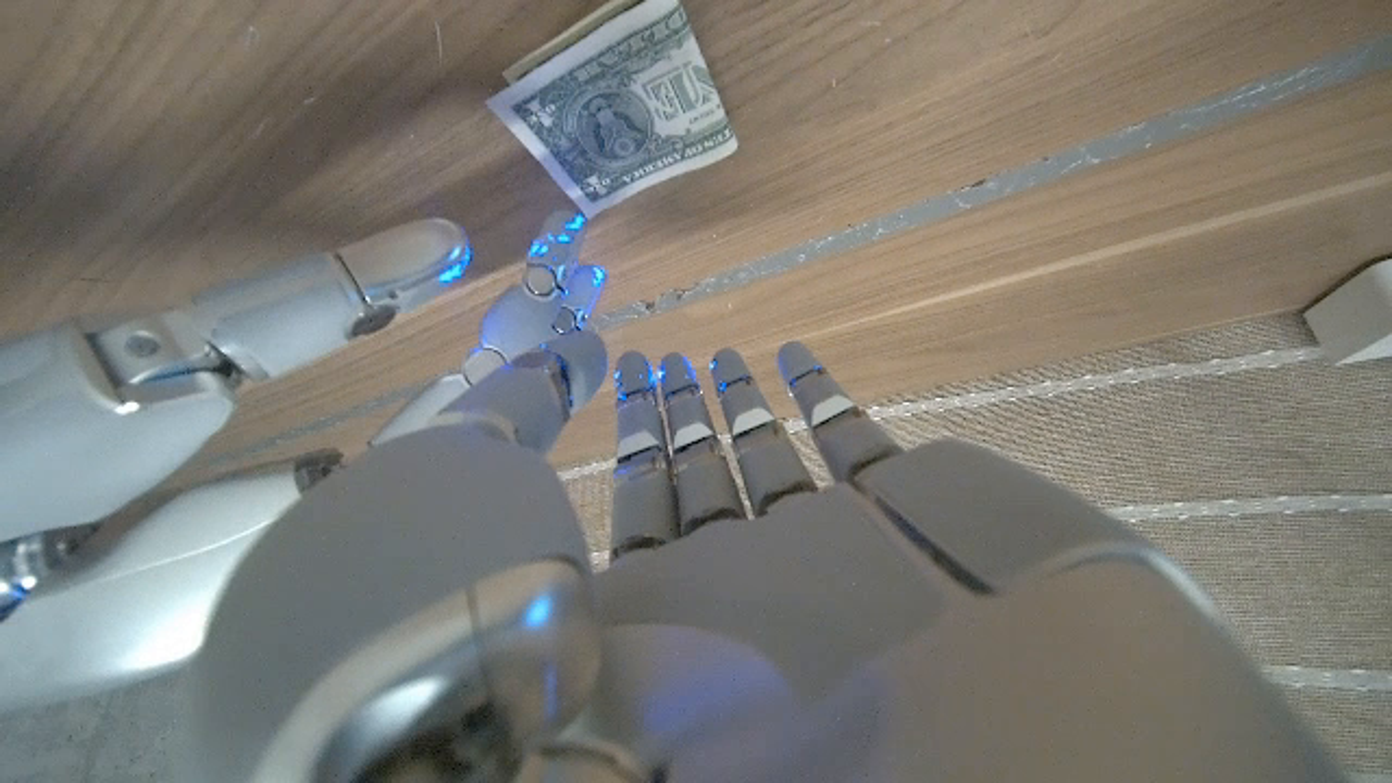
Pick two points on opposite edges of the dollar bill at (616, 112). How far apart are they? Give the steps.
Real size ≈ 7.9 cm
Edge pixels: (533, 154), (706, 68)
Apparent size = √((706 - 533)² + (154 - 68)²) = 193 px
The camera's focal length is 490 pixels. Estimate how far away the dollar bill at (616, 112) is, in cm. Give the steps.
Depth = focal length · real size / apparent size = 490 · 7.9 / 193 = 20.1 cm
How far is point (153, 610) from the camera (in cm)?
10.9
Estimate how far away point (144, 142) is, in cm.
20.3
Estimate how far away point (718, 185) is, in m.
0.237
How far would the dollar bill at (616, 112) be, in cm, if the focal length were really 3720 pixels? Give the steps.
Depth = focal length · real size / apparent size = 3720 · 7.9 / 193 = 152.3 cm
